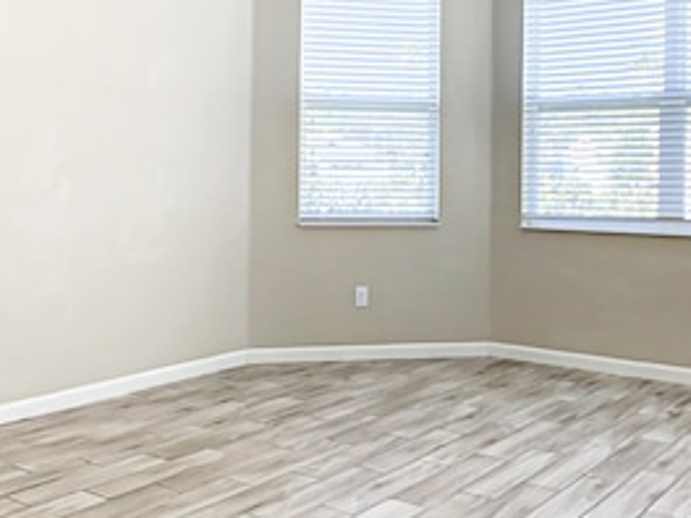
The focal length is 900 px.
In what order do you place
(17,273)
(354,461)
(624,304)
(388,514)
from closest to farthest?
(388,514)
(354,461)
(17,273)
(624,304)

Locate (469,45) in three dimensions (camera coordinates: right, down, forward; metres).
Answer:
(0.77, -1.31, 5.41)

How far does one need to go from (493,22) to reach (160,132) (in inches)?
83.4

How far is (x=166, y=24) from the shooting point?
15.7 feet

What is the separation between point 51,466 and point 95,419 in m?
0.68

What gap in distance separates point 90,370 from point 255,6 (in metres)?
2.25

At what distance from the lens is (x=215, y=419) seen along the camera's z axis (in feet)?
13.8

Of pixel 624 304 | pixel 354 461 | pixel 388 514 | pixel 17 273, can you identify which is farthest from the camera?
pixel 624 304

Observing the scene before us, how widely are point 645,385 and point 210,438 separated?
236 centimetres

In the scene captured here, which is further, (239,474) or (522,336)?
(522,336)

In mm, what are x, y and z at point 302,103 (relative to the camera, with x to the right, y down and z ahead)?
(-246, -927, 5331)

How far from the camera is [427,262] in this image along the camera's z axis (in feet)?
18.0

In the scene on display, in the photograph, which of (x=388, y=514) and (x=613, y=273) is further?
(x=613, y=273)

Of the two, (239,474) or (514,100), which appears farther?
(514,100)

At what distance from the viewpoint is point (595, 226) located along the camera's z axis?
16.7ft

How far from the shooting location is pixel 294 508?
3.07 m

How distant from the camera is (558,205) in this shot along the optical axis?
5253 millimetres

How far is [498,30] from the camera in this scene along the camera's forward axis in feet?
17.7

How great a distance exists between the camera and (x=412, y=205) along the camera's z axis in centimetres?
546

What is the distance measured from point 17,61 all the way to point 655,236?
336 cm

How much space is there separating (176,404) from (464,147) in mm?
2280

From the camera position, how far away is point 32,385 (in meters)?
4.32

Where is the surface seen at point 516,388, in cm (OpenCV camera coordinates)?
(92, 68, 477)
